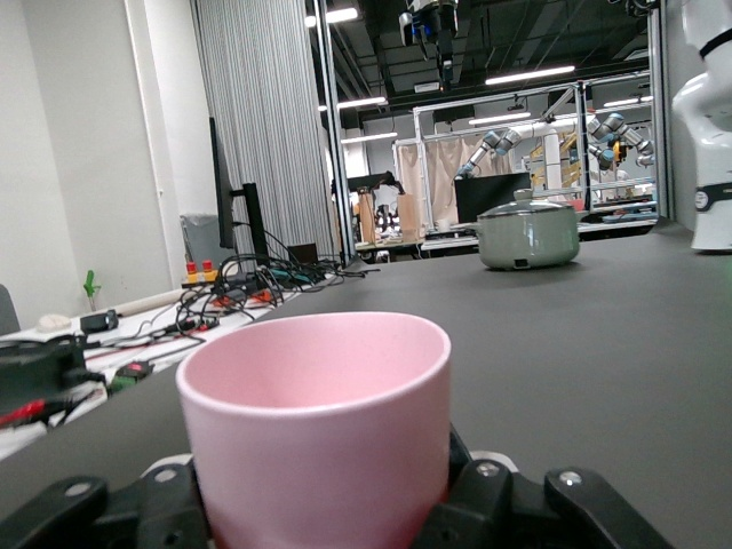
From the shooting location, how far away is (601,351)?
43.3 cm

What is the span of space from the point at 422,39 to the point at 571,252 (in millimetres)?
598

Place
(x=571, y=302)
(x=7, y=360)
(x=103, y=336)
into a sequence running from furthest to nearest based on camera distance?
(x=103, y=336) → (x=571, y=302) → (x=7, y=360)

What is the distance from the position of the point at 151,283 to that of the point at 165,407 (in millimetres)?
2406

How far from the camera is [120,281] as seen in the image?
8.540 ft

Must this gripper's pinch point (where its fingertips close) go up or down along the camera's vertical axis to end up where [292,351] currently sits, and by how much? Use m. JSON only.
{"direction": "up", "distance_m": 0.039}

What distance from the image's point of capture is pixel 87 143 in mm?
2529

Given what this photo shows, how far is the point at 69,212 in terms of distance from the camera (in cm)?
260.1

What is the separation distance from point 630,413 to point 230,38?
3.213 metres

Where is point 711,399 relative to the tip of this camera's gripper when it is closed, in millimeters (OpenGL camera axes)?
(249, -22, -142)

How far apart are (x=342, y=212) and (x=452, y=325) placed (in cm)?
129.9

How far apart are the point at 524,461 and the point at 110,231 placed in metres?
2.843

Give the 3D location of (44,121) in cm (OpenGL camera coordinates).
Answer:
(-187.3, 90.6, -252.7)

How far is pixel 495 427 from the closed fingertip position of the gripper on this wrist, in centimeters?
17.7

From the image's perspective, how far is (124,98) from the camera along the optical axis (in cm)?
246.2

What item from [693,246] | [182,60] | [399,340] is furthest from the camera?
[182,60]

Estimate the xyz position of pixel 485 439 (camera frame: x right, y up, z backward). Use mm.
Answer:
(76, -105, -290)

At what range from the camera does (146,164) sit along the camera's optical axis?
8.159 ft

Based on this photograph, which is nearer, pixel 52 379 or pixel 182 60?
pixel 52 379

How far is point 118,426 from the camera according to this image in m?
0.395

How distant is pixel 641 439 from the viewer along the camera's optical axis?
26.7 cm

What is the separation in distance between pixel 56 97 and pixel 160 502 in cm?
318.6

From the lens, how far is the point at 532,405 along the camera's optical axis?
333 millimetres

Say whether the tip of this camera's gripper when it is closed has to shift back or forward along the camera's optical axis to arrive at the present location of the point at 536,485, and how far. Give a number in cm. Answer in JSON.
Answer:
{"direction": "back", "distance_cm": 5.3}

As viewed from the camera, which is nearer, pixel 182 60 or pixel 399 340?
pixel 399 340

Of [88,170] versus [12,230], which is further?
[88,170]

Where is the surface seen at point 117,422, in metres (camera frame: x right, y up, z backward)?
(-0.233, -0.132, -0.405)
